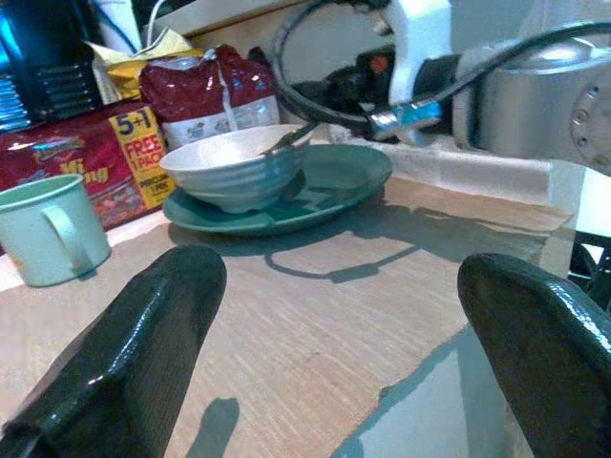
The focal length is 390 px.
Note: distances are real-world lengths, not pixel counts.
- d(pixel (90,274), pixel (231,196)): 5.6 inches
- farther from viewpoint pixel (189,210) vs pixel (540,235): pixel (189,210)
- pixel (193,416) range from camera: 7.3 inches
